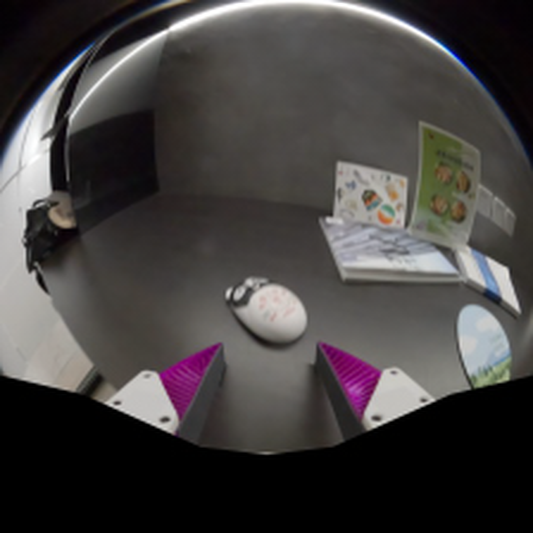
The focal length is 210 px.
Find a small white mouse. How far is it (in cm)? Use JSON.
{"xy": [270, 312], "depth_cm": 20.8}
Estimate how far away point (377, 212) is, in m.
0.48
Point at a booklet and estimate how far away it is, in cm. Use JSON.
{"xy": [431, 210], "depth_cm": 38.9}
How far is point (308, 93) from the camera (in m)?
0.41
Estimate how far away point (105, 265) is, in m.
0.33
